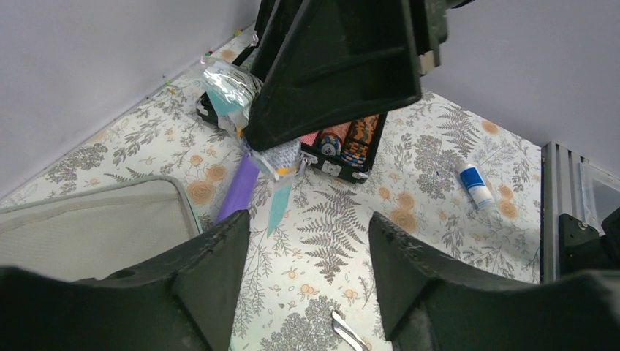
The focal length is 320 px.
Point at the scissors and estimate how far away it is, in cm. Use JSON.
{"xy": [343, 329], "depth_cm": 38.8}
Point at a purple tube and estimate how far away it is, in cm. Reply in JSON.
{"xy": [237, 197], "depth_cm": 41.7}
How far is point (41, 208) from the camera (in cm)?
34.1
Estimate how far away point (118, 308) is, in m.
0.050
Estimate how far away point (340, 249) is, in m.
0.451
